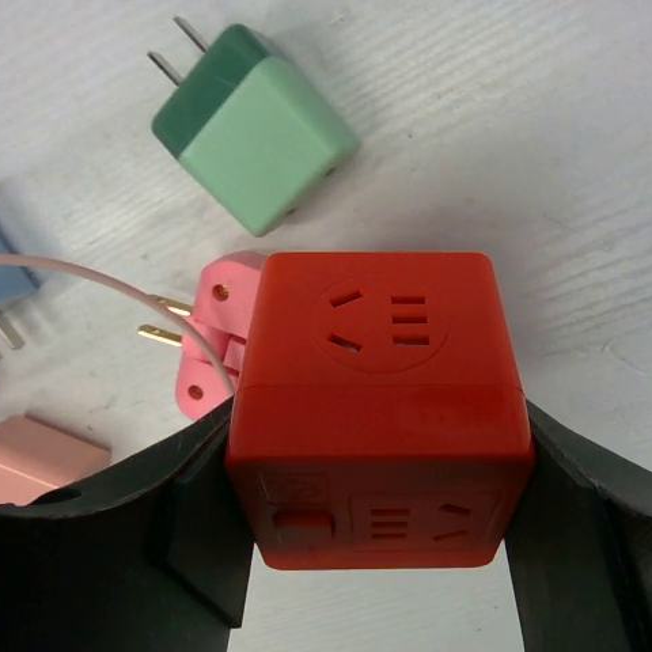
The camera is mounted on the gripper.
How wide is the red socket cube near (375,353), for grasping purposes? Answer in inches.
approx. 2.2 inches
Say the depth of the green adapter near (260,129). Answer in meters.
approx. 0.145 meters
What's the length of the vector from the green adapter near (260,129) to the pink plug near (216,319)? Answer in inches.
approx. 2.5 inches
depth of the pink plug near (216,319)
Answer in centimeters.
approx. 17.8 centimeters
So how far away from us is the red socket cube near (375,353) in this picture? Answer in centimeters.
approx. 11.1 centimeters
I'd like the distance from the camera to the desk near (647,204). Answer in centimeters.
approx. 16.1 centimeters
